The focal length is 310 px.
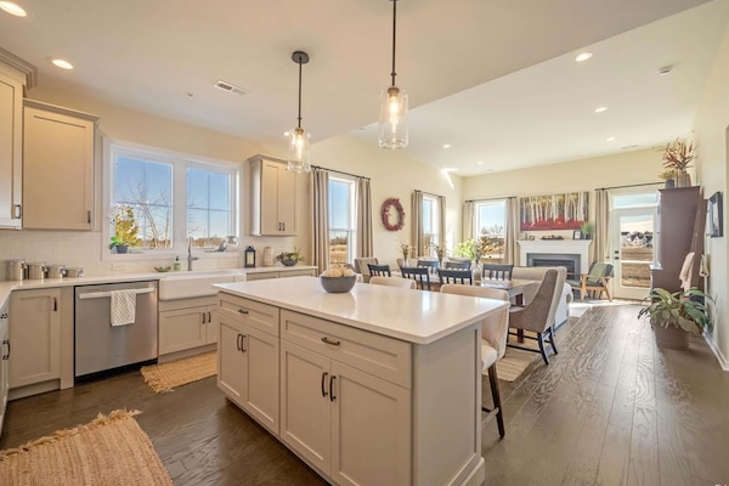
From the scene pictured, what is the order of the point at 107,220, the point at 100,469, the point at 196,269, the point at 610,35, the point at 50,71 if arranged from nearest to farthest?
the point at 100,469, the point at 610,35, the point at 50,71, the point at 107,220, the point at 196,269

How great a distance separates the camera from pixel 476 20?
2.05 m

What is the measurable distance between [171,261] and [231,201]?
3.70 ft

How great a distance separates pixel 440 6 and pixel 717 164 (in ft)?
12.2

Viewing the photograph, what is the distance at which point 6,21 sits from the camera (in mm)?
2135

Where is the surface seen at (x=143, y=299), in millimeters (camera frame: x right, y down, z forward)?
(-2166, 557, 3098)

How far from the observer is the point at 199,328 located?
137 inches

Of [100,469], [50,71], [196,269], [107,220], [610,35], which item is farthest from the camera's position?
[196,269]

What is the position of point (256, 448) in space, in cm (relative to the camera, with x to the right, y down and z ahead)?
(-67, 128, 194)

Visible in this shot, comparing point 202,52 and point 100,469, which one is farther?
point 202,52

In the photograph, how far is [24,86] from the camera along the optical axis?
2.73m

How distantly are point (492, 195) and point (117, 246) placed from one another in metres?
8.39

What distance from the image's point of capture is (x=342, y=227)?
5893 millimetres

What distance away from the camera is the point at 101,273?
3.32 metres

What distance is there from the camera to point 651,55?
329 centimetres

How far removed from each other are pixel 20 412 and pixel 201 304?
148 cm

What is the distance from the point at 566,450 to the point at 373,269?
10.4ft

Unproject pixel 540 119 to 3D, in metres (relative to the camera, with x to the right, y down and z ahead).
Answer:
(2.78, -1.95, 4.98)

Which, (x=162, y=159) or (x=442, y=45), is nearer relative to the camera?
(x=442, y=45)

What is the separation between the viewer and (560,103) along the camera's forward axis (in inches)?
173

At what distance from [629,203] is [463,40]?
709 centimetres

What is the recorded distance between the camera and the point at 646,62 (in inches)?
135
